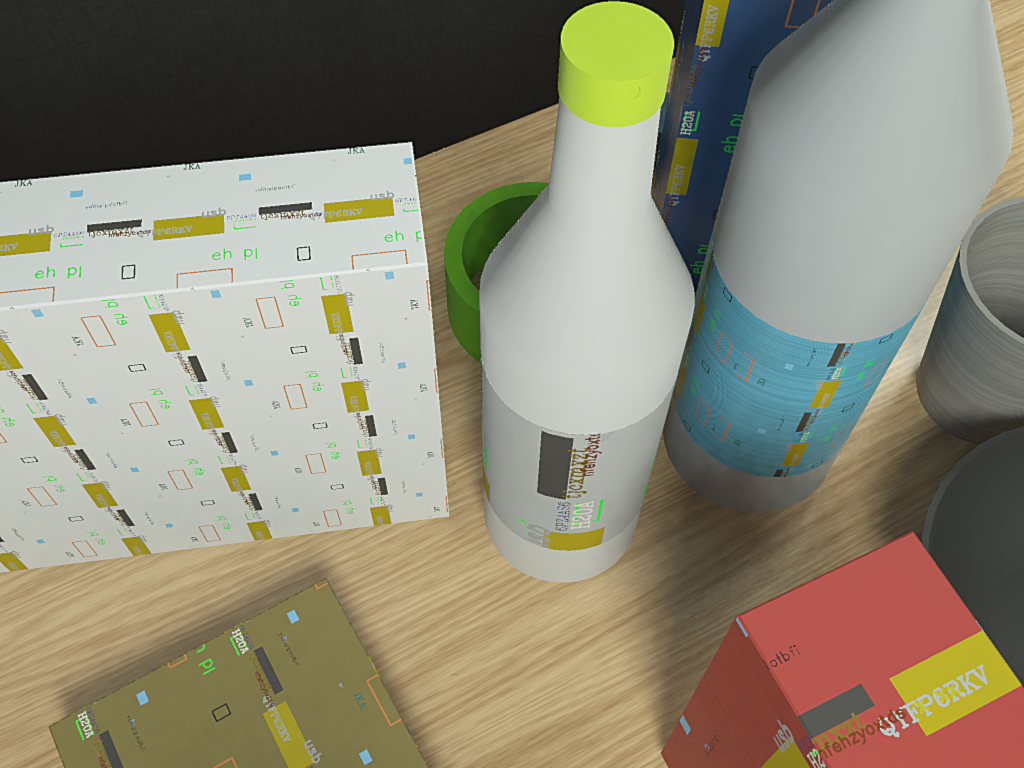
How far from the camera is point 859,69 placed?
1.123 feet

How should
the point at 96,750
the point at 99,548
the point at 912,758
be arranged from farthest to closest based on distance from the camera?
the point at 99,548, the point at 96,750, the point at 912,758

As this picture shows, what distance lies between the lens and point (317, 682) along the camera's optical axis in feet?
1.583

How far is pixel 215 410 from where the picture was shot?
1.436 feet

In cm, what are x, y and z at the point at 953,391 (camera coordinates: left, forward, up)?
(-21.7, 55.3, -0.4)

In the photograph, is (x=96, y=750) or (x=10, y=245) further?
(x=96, y=750)

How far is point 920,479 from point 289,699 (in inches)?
12.82

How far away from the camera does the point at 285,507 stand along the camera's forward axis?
20.46 inches

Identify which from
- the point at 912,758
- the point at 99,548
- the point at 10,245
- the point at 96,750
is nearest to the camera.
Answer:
the point at 912,758

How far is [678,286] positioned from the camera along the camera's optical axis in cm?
37.9

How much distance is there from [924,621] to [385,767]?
9.19 inches

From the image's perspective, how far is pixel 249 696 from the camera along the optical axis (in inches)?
18.86

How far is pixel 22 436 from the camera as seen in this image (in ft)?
1.423

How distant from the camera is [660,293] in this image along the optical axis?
0.369 m

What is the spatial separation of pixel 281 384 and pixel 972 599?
33.7 cm

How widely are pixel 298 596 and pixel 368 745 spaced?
7.4 centimetres

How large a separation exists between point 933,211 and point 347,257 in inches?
7.53

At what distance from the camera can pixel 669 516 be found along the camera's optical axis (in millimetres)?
557

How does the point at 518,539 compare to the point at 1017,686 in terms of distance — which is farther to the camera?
the point at 518,539

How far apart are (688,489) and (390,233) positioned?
0.246m

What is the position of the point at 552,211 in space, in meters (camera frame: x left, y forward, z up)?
(-0.013, 0.350, 0.054)

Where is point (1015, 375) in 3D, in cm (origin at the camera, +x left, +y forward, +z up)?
(-22.7, 50.8, 0.4)
